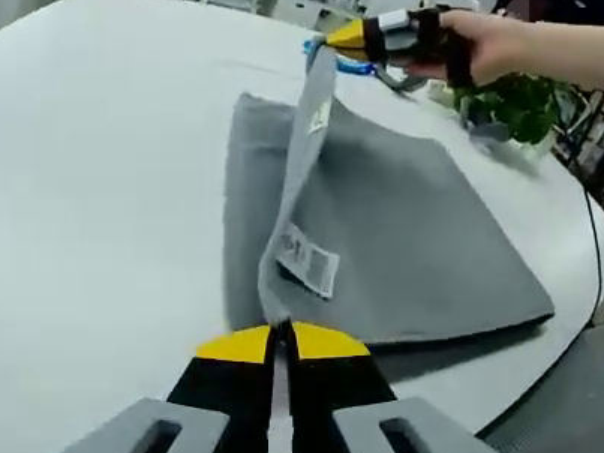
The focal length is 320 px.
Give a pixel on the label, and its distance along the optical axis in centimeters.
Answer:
(309,261), 22.5 centimeters

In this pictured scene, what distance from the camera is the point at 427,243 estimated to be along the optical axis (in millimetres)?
296

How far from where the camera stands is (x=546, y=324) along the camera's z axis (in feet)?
0.918

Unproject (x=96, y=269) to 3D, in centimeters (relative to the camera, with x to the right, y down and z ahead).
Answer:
(-12.2, 3.0, 16.2)

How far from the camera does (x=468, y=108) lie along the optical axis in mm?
727

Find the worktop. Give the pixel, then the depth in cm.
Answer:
(50,191), 17.8 cm

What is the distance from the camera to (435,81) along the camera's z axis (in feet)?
2.649

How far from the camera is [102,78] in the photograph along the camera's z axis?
0.993 feet

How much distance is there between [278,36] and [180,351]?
0.809 m

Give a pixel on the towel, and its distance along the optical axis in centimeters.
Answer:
[409,221], 31.2 centimeters

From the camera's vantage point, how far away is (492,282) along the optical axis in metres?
0.281

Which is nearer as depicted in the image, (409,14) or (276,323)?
(276,323)

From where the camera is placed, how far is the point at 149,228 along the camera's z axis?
0.198m

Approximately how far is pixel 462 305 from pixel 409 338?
7.8cm

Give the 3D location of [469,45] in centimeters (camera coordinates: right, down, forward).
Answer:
(17.0, -17.2, 24.5)

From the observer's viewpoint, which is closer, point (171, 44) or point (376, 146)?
point (376, 146)

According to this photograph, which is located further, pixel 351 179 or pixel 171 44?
pixel 171 44

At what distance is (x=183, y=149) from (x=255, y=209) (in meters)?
0.092

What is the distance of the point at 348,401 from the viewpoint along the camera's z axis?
74 mm

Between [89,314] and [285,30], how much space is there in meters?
0.932
